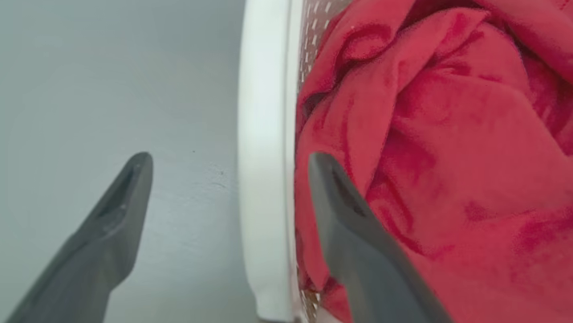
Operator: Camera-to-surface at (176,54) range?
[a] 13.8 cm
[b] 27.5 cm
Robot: b
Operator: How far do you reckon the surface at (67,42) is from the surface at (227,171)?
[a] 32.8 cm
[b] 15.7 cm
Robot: b
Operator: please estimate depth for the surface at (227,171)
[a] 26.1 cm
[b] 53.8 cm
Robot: a
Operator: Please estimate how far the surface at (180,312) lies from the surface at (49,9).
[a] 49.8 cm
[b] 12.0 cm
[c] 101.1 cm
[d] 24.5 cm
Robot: d
